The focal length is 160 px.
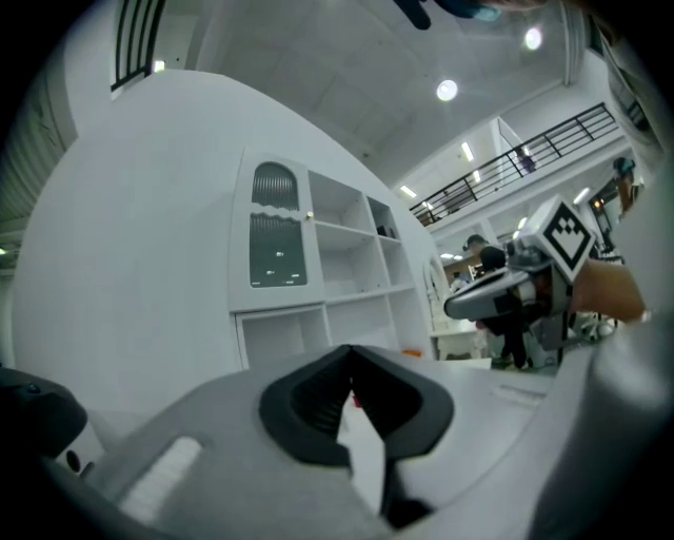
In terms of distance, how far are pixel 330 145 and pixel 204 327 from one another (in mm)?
1920

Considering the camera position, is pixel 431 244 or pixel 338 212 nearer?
pixel 338 212

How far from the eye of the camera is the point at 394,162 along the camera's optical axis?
175.09 inches

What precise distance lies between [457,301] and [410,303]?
988 millimetres

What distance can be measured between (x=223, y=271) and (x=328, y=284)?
547mm

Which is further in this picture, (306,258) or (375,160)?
(375,160)

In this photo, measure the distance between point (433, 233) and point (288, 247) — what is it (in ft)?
14.880

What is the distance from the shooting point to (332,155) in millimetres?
1428

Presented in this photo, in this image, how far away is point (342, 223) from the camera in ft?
3.579

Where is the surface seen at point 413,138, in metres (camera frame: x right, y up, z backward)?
(2.207, 4.014, -3.861)

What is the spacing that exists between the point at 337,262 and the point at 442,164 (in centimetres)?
578.2

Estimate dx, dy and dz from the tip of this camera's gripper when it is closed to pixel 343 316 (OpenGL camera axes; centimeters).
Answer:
(0.4, -23.9, -82.1)

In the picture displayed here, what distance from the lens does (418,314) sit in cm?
102.5

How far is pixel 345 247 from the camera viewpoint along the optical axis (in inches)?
39.02

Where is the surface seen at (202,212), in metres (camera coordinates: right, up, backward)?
(-0.666, 0.268, -0.594)

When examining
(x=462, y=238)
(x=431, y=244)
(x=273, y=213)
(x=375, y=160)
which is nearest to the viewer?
(x=273, y=213)

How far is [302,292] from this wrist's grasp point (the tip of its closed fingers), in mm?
436

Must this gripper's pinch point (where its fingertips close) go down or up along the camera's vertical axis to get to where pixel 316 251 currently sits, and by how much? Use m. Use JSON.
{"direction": "up", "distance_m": 0.118}

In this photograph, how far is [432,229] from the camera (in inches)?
156.91

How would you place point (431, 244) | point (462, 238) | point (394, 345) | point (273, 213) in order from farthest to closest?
point (462, 238) > point (431, 244) > point (394, 345) > point (273, 213)

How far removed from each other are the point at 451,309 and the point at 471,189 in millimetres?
5110

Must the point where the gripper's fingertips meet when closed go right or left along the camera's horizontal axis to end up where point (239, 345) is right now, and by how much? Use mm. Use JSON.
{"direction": "left", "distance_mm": 291}

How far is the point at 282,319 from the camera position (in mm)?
696

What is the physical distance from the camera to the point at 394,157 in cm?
439.5

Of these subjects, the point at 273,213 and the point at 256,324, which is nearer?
the point at 273,213

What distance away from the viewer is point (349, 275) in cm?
103.5

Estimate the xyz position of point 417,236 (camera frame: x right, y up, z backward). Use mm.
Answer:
(1045, 437, -2055)
